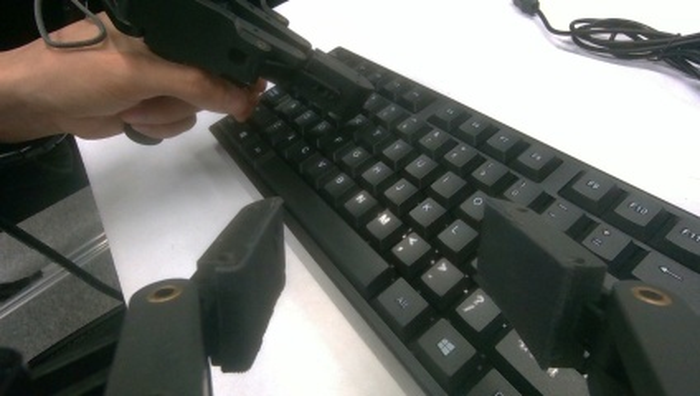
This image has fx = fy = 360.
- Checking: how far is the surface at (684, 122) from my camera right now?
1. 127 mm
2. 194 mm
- 2. 194 mm
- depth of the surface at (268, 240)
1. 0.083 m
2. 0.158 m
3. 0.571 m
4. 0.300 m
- 1. 0.083 m
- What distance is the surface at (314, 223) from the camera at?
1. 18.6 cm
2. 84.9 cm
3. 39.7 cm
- 1. 18.6 cm
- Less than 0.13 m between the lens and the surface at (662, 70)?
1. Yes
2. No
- 2. No
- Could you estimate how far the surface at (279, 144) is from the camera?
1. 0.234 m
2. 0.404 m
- 1. 0.234 m
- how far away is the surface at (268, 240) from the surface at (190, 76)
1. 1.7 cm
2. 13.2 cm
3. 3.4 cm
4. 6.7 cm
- 2. 13.2 cm
